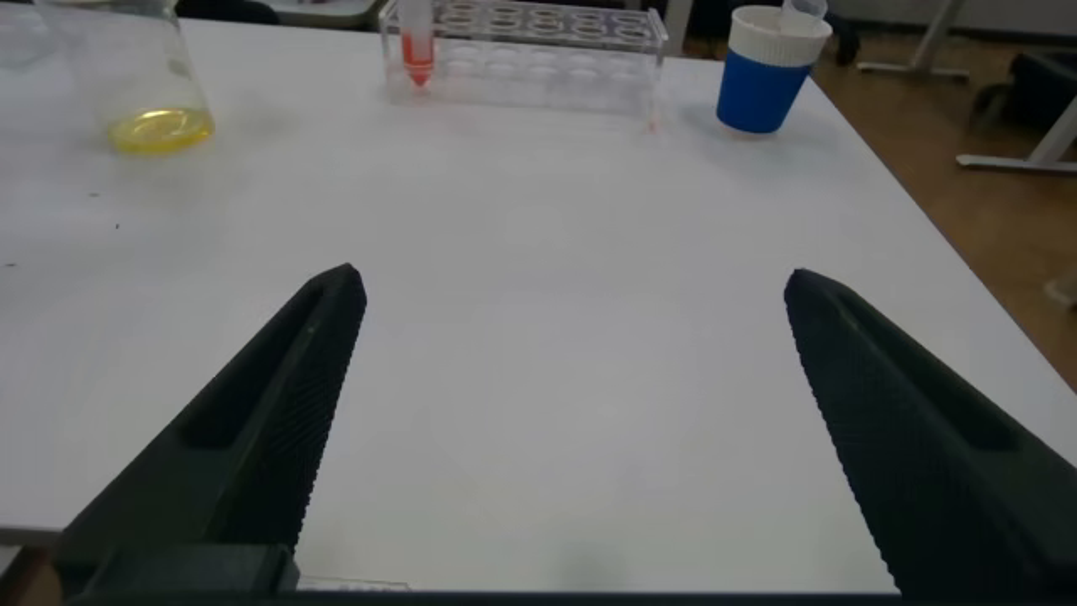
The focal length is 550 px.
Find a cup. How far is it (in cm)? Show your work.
Pixel: (771, 56)
Opposite edges: (726, 63), (807, 77)
Apparent span = sqrt((807 - 726)**2 + (77 - 63)**2) = 82 px
Physical span ~ 6.6 cm
Distance from the camera = focal length * physical span / apparent span = 550 * 6.6 / 82 = 44.3 cm
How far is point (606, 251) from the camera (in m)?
0.359
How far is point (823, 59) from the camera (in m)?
2.758
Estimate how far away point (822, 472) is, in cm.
25.3
